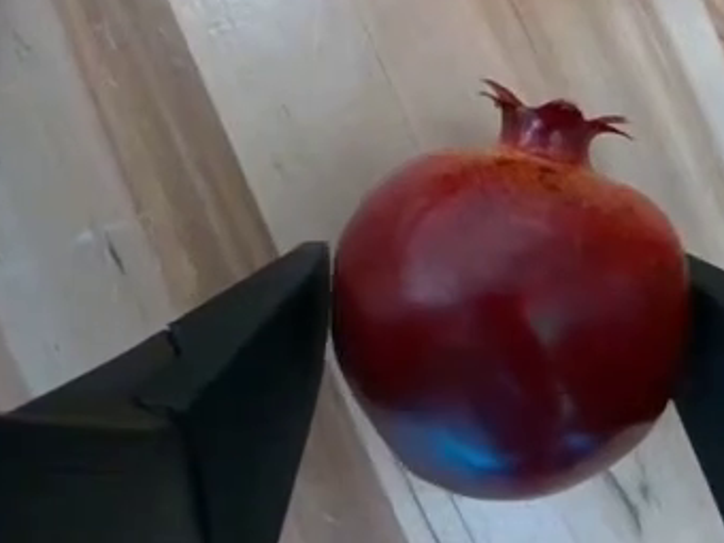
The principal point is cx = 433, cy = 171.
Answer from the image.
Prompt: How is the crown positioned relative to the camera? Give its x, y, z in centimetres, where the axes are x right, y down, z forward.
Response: [1.7, -0.7, 9.7]

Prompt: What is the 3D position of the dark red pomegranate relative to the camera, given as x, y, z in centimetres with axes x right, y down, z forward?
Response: [0.9, 1.4, 7.9]

